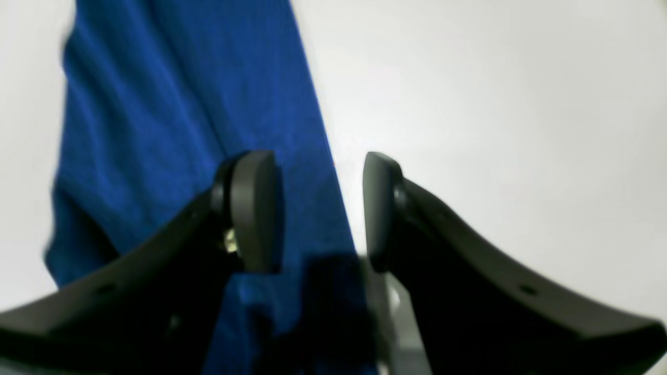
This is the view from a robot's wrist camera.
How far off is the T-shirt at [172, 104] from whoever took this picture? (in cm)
around 14.3 cm
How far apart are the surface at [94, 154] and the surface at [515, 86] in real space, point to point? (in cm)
around 21.1 cm
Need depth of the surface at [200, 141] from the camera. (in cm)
around 14.0 cm
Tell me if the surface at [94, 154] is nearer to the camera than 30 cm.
yes
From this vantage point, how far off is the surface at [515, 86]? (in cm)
around 14.1 cm
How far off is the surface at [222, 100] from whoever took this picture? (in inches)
around 5.7 in
